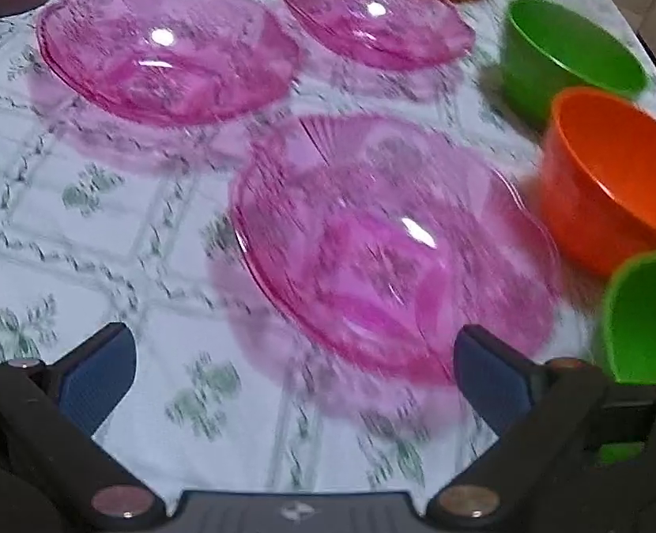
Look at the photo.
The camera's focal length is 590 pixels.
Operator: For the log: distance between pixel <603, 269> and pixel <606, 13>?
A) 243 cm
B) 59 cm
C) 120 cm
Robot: B
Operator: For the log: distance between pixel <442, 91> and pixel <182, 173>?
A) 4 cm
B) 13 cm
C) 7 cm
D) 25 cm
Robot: D
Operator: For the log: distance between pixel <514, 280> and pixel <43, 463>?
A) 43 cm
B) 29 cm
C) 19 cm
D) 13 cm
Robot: B
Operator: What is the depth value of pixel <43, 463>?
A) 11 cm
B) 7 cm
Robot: B
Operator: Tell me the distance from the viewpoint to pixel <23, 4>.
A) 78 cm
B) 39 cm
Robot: B
